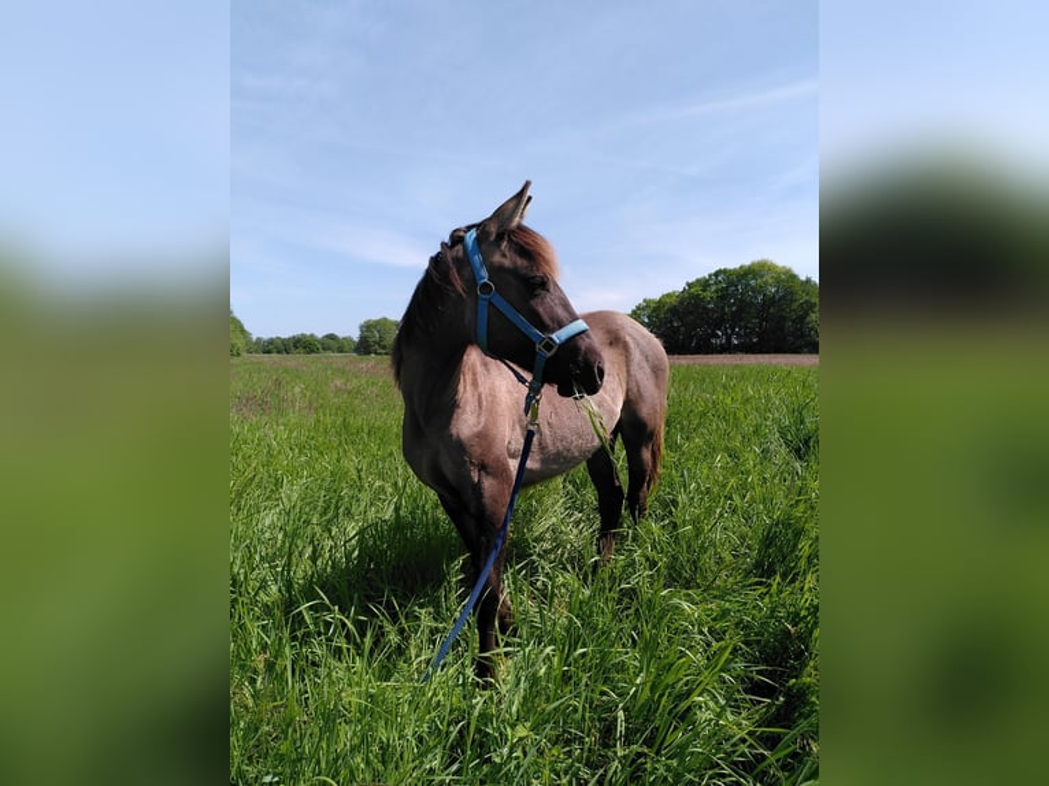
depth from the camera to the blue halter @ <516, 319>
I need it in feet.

5.5

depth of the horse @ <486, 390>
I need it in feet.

6.2

